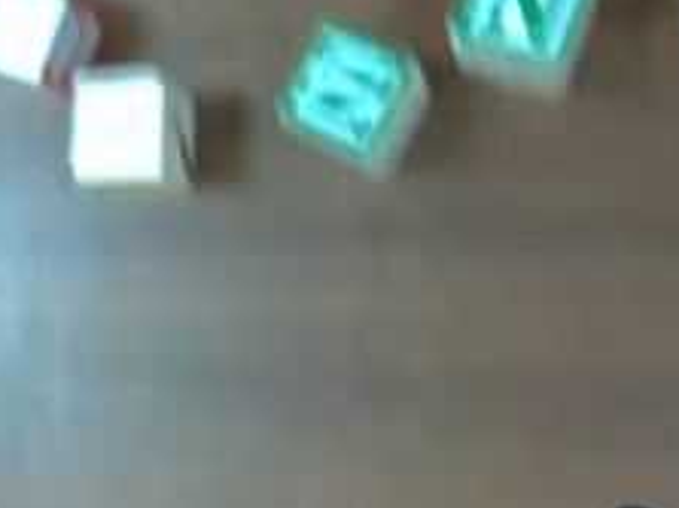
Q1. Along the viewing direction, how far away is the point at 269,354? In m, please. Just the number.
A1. 0.307

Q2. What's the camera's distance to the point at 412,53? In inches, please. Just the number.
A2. 12.0

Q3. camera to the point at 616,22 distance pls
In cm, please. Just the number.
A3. 29.5

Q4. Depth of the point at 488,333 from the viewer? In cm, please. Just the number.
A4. 29.5

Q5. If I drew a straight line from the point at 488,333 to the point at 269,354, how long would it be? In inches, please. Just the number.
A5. 2.5

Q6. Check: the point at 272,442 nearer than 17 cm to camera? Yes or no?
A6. no

